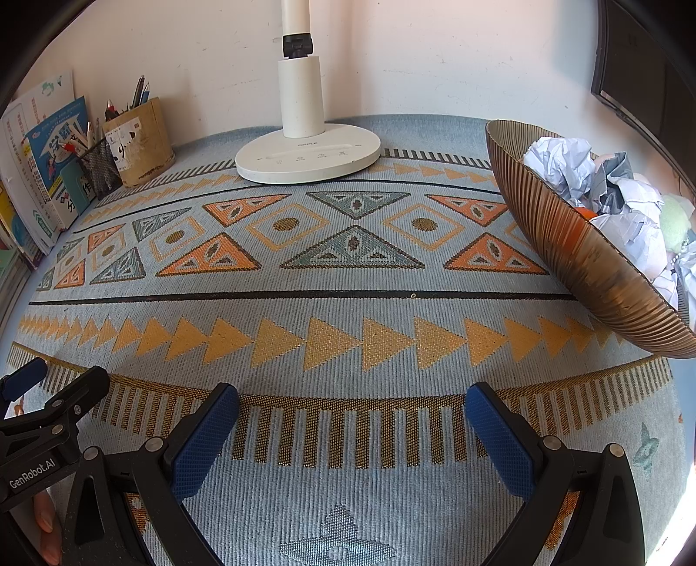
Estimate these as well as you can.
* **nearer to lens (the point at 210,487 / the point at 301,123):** The point at 210,487.
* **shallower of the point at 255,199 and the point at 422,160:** The point at 255,199.
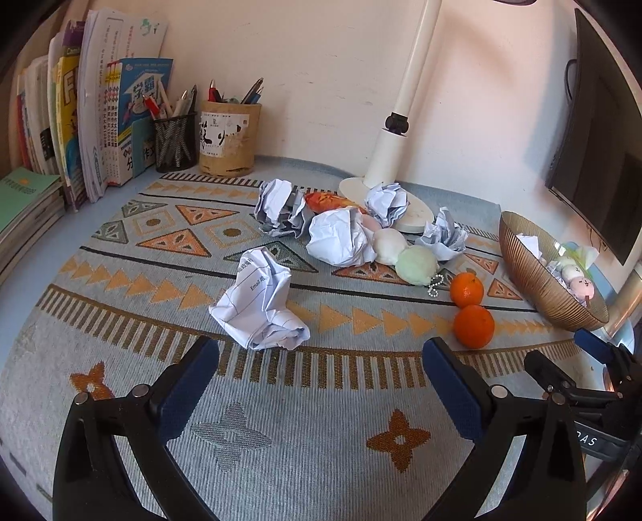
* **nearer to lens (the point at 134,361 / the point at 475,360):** The point at 134,361.
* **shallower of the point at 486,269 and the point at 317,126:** The point at 486,269.
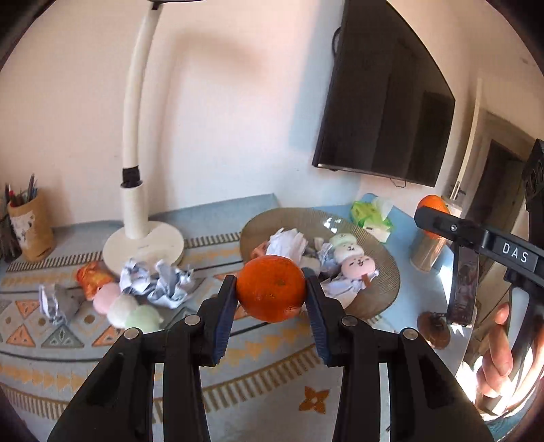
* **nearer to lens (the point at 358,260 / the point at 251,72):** The point at 358,260.
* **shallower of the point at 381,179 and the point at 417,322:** The point at 417,322.
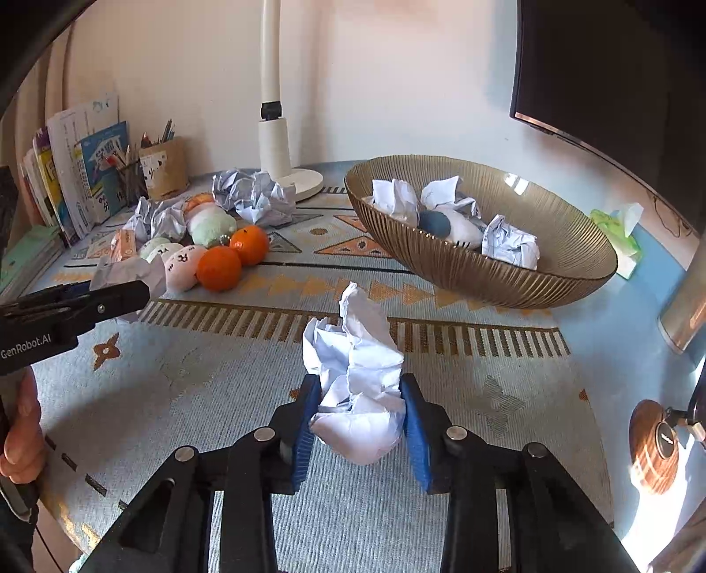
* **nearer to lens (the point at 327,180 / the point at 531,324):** The point at 531,324.
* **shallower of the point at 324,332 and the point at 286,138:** The point at 324,332.
